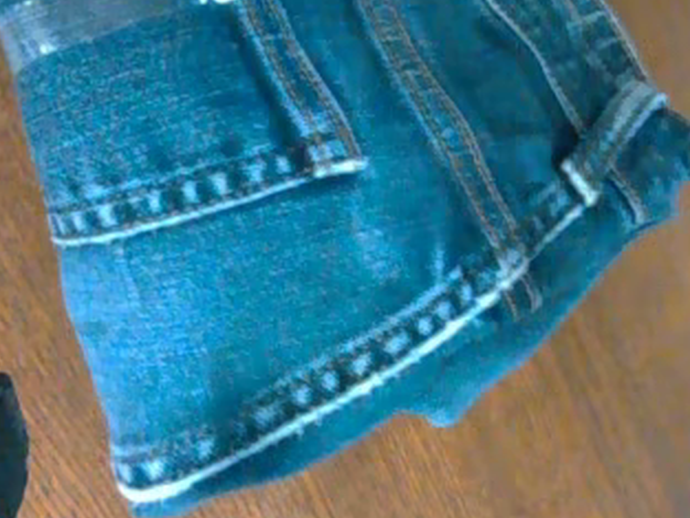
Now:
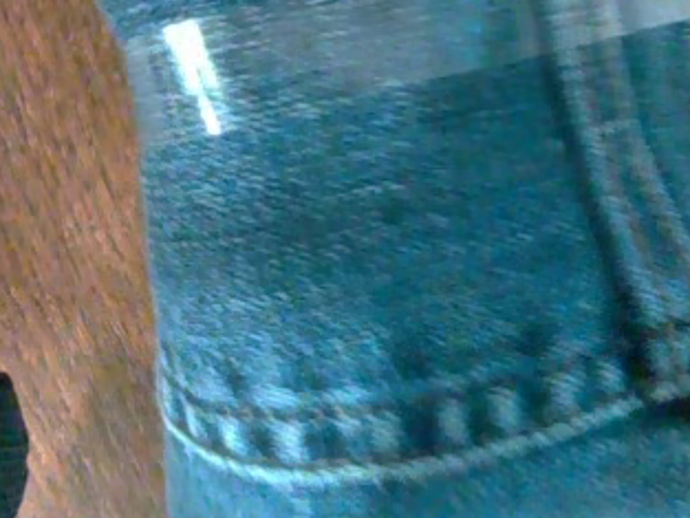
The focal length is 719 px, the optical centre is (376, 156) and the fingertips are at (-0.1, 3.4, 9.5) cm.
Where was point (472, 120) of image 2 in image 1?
[176, 35]
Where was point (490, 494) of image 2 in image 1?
[222, 234]
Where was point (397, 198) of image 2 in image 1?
[139, 77]
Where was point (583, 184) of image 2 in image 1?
[253, 65]
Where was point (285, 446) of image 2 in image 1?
[104, 218]
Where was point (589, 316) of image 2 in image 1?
[262, 131]
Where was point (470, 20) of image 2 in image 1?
out of view
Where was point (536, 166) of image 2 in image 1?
[220, 56]
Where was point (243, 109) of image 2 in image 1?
[54, 42]
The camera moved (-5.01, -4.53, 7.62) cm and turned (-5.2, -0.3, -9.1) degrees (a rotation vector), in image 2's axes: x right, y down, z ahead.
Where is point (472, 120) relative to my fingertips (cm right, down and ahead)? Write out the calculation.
In image 1: (176, 35)
Lens distortion: small
Corrected for the turn = (176, 35) rotated by (5.2, 0.3, 9.1) degrees = (203, -64)
Parallax in x = 203 - 472 = -269 px
Pixels from centre = 203 - 376 = -173 px
Depth = (focal length * move right - pixels from centre * move ahead) / parallax = (719 * (-5.01) - (-173) * 7.62) / (-269) = (-3602.19 - (-1318.26)) / (-269) = -2283.93 / (-269) = 8.5 cm
Right of the camera = (x - centre x) * depth / focal length = (472 - 376) * 8.5 / 719 = 1.1 cm
Down from the camera = (y - centre y) * depth / focal length = (120 - 156) * 8.5 / 719 = -0.4 cm
Offset = (right, down, depth) - fingertips = (1.1, -0.4, 8.5) - (-0.1, 3.4, 9.5) = (1.2, -3.8, -1.0) cm
Between the fingers? no
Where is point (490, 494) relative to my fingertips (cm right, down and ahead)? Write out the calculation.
In image 1: (222, 234)
Lens distortion: small
Corrected for the turn = (222, 234) rotated by (5.2, 0.3, 9.1) degrees = (221, 144)
Parallax in y = 144 - 494 = -350 px
Pixels from centre = 144 - 156 = -12 px
Depth = (focal length * move down - pixels from centre * move ahead) / parallax = (719 * (-4.53) - (-12) * 7.62) / (-350) = (-3257.07 - (-91.44)) / (-350) = -3165.63 / (-350) = 9.0 cm
Right of the camera = (x - centre x) * depth / focal length = (490 - 376) * 9.0 / 719 = 1.4 cm
Down from the camera = (y - centre y) * depth / focal length = (494 - 156) * 9.0 / 719 = 4.2 cm
Offset = (right, down, depth) - fingertips = (1.4, 4.2, 9.0) - (-0.1, 3.4, 9.5) = (1.5, 0.8, -0.5) cm
Between the fingers? yes
